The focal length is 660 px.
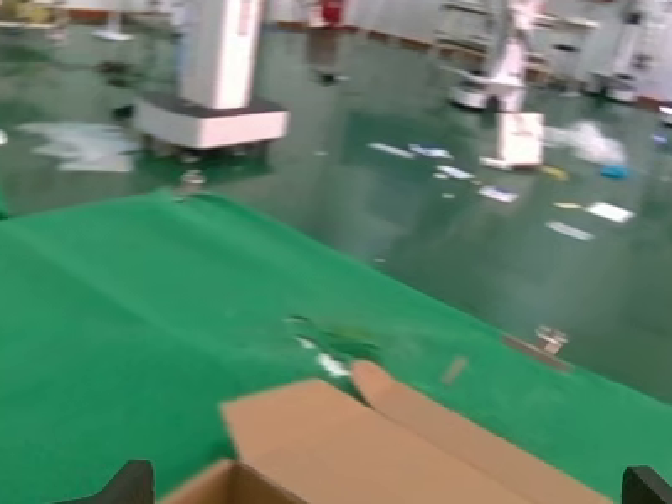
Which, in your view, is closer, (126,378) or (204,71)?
(126,378)

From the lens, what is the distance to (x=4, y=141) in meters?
2.901

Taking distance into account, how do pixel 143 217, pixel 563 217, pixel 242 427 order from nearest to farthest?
pixel 242 427 → pixel 143 217 → pixel 563 217

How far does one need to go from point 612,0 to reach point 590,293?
12.690 ft

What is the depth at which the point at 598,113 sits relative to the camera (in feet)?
16.896

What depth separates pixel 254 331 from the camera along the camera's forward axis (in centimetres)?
64.6

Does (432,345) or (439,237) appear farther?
(439,237)

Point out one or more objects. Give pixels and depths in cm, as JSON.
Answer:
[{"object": "box", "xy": [378, 481], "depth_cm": 44.8}]

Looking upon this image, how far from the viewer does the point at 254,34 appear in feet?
9.671

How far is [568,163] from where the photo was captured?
398.1 centimetres

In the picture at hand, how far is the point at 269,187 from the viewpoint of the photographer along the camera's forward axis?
303.3 centimetres

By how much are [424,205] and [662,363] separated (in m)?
1.269

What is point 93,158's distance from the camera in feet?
9.549

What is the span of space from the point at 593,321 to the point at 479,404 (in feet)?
6.363

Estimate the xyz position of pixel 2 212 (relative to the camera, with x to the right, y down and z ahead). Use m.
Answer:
(-0.634, -0.076, 1.256)

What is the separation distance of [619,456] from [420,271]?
1977 millimetres

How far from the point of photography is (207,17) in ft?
9.212

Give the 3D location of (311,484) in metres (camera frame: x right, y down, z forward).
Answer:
(-0.015, 0.143, 0.418)
